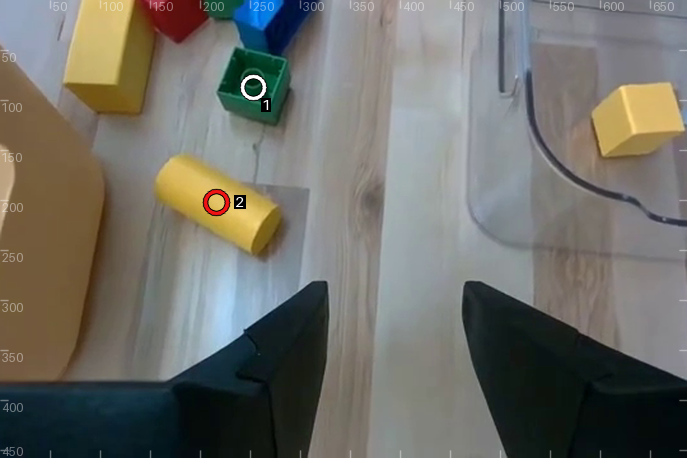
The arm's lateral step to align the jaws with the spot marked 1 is 0.07 m left.
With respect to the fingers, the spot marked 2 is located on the left.
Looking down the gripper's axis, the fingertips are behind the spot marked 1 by 0.15 m.
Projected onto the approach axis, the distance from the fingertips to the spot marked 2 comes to 0.11 m.
